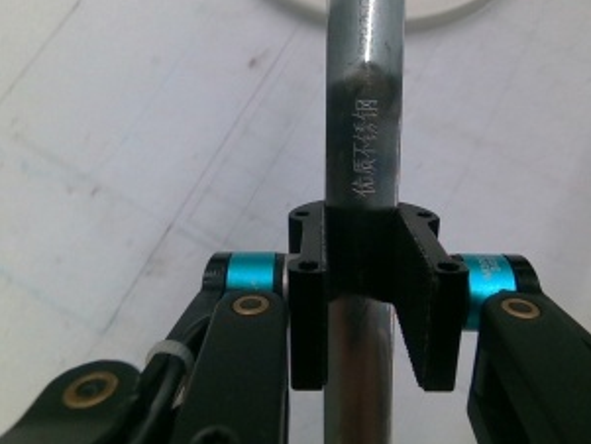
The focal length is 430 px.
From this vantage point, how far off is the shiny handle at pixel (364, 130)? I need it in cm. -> 9.3
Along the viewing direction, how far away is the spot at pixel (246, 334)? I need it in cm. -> 6.4
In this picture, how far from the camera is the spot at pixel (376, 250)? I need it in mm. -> 101
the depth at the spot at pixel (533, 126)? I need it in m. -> 0.235
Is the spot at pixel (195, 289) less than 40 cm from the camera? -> yes
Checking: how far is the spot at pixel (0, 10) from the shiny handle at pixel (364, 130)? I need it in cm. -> 28.3
